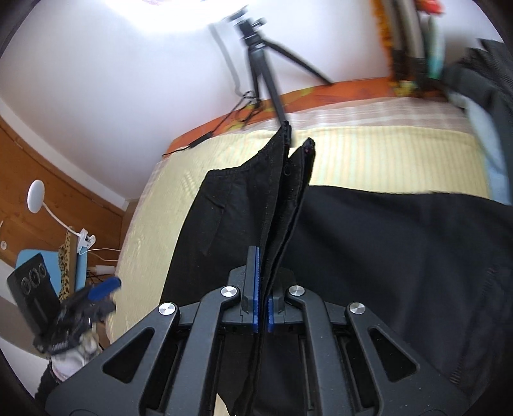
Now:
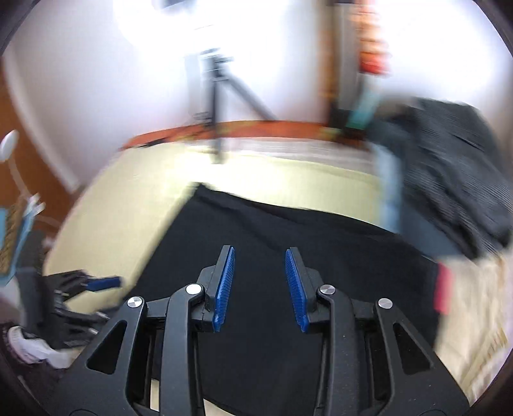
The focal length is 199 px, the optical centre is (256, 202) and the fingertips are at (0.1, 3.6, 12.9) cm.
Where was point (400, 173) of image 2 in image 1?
[497, 130]
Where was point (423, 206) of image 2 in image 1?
out of view
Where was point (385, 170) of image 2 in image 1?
[478, 126]
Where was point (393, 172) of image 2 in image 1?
[486, 127]
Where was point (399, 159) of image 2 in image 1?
[488, 112]
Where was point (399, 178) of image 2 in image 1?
[497, 135]
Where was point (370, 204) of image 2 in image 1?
[472, 171]
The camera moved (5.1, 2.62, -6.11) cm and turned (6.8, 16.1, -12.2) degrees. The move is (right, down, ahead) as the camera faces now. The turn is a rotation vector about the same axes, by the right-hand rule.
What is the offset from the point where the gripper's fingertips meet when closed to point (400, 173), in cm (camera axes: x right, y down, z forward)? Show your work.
Same point in image 1: (497, 130)
Lens distortion: too large to triangulate
Depth ≈ 20.2 cm
Right of the camera ≈ 18.3 cm
Down from the camera ≈ -3.8 cm
From the fingertips = (right, down, depth) − fingertips = (18.3, -3.8, 20.2) − (0.1, 3.6, 12.9) = (18.2, -7.4, 7.3) cm
Between the fingers? no
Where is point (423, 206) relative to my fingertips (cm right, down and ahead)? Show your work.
Same point in image 1: out of view, so can't triangulate
Depth ≈ 14.6 cm
Right of the camera ≈ 16.5 cm
Down from the camera ≈ 0.3 cm
From the fingertips = (right, down, depth) − fingertips = (16.5, 0.3, 14.6) − (0.1, 3.6, 12.9) = (16.4, -3.3, 1.7) cm
Between the fingers? no
